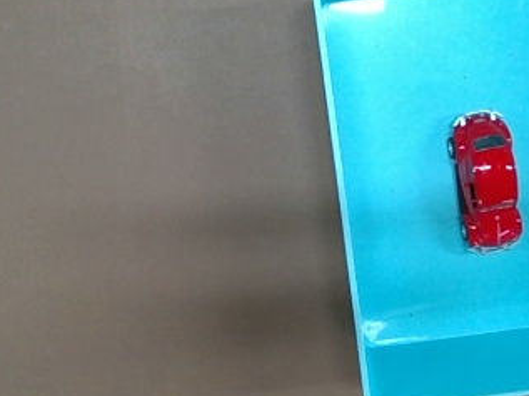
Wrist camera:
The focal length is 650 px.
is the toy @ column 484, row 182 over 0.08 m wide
Nope.
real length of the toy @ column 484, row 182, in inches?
About 4.3 in.
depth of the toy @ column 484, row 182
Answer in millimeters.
About 500 mm.
